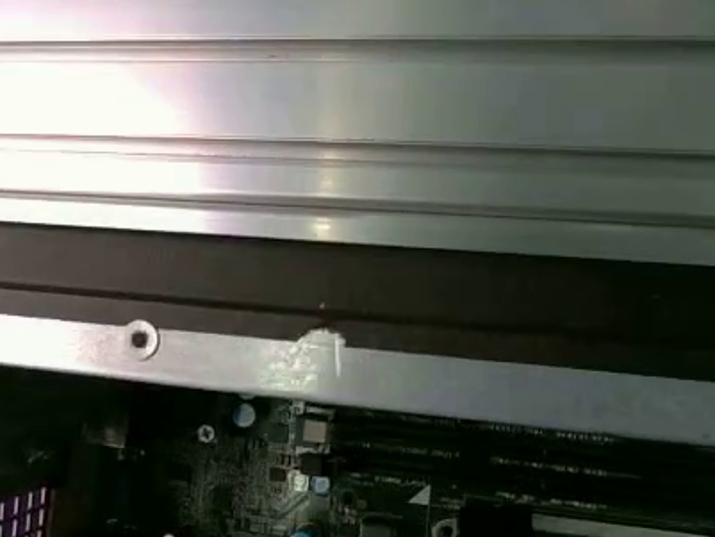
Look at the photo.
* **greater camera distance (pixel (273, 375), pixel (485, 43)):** pixel (485, 43)
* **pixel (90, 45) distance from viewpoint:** 11.1 in
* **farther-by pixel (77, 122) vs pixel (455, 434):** 2.3 in
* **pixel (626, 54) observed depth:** 9.5 in
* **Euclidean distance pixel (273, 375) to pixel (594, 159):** 7.4 in
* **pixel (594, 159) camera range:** 9.5 in
